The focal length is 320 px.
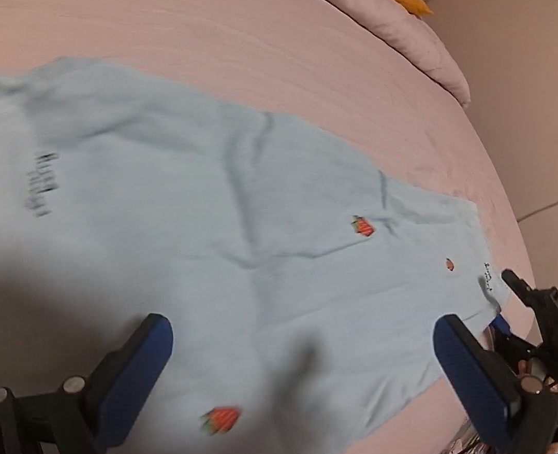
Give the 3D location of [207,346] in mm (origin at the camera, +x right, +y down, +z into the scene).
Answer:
(-32, 52, 129)

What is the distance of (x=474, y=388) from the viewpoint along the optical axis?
0.220ft

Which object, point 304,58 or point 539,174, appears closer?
point 304,58

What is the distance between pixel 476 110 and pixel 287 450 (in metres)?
1.307

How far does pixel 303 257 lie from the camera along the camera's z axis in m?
0.184

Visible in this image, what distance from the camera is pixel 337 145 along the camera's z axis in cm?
25.3

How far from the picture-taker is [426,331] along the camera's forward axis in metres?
0.226

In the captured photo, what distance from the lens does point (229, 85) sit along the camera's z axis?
220 millimetres

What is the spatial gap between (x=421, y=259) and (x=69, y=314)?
266mm

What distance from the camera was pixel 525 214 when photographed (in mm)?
854

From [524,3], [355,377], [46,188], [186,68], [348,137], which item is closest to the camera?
[46,188]

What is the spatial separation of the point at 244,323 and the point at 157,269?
0.047m

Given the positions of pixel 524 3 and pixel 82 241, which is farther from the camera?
pixel 524 3

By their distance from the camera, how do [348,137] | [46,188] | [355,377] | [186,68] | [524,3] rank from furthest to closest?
[524,3], [348,137], [186,68], [355,377], [46,188]

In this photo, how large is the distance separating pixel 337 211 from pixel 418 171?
0.617 ft

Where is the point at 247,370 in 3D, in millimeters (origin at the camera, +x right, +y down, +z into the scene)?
(-15, 65, 134)

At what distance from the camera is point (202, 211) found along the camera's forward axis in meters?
0.157

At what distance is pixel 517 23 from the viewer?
2.705ft

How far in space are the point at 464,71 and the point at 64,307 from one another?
1452 mm

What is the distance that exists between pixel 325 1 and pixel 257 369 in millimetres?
575

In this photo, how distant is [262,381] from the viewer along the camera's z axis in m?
0.136

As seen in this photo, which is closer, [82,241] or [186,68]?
[82,241]

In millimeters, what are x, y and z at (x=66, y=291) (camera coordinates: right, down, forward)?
(-85, 25, 103)
